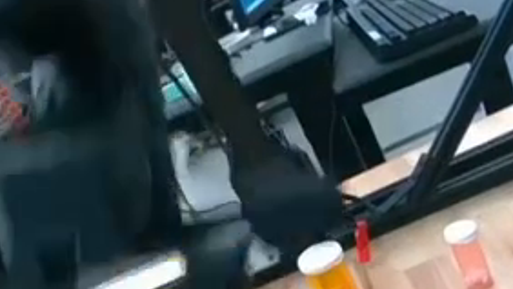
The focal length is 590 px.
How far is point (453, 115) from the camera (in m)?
0.627
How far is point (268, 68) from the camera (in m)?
1.092
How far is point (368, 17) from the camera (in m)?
1.176
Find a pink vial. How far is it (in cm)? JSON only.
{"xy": [461, 231], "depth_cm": 52.4}
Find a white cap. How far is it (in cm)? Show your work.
Position in the image: (319, 259)
Endpoints: (299, 268), (341, 247)
Apparent size = sqrt((341 - 299)**2 + (268 - 247)**2) = 47 px
Actual size ~ 4.7 cm
Distance from the camera = focal length * actual size / apparent size = 590 * 4.7 / 47 = 59.0 cm
